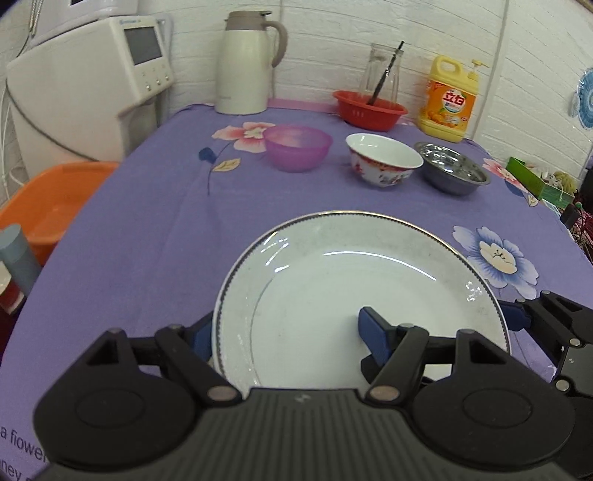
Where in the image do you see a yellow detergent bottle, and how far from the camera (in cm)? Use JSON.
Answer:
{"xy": [450, 101], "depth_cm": 57.0}

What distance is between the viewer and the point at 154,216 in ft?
0.890

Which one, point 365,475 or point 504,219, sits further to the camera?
point 504,219

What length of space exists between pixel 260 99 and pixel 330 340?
58.6 cm

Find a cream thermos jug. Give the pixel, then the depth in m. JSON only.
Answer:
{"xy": [246, 62], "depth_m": 0.499}

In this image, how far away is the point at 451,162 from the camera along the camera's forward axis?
0.422m

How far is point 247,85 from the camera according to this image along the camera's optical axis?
0.533 metres

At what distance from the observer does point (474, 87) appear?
0.536m

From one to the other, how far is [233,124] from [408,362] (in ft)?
1.753

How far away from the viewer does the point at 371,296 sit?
16.4cm

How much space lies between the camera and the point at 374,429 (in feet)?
0.151

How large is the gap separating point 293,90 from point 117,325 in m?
0.690

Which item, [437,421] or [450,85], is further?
[450,85]

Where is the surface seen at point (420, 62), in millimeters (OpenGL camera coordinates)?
(341, 499, -599)

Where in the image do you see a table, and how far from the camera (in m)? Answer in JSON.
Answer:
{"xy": [155, 236], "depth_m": 0.249}

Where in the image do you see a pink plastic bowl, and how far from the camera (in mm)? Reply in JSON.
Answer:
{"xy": [298, 152], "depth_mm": 339}

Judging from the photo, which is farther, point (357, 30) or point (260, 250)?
point (357, 30)

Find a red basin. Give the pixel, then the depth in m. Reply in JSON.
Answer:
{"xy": [369, 115], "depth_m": 0.541}

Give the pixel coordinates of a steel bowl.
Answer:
(453, 172)

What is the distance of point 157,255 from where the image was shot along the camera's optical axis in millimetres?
232

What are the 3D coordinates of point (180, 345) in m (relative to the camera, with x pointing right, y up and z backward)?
(-0.038, -0.034, -0.080)

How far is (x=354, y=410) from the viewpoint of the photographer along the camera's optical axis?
52 mm

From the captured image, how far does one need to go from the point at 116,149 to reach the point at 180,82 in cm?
26.6
